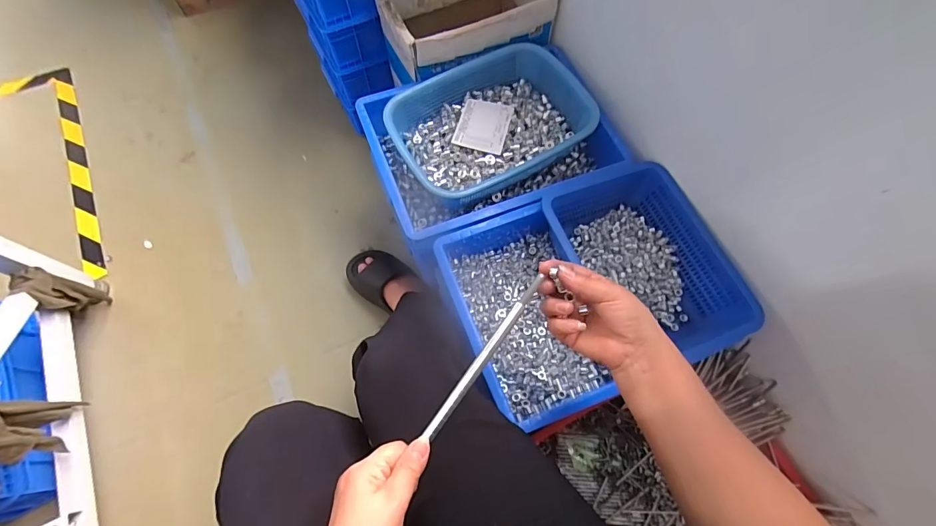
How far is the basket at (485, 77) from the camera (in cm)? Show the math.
Edges: (406, 166), (579, 80)
Real span ~ 35.7 cm
Apparent span = sqrt((579 - 406)**2 + (166 - 80)**2) = 193 px
Focal length ~ 410 px
Depth = focal length * real span / apparent span = 410 * 35.7 / 193 = 75.8 cm
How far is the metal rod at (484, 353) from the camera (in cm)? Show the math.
Edges: (543, 274), (424, 440)
Real span ~ 19.3 cm
Apparent span = sqrt((543 - 424)**2 + (440 - 274)**2) = 204 px
Depth = focal length * real span / apparent span = 410 * 19.3 / 204 = 38.8 cm
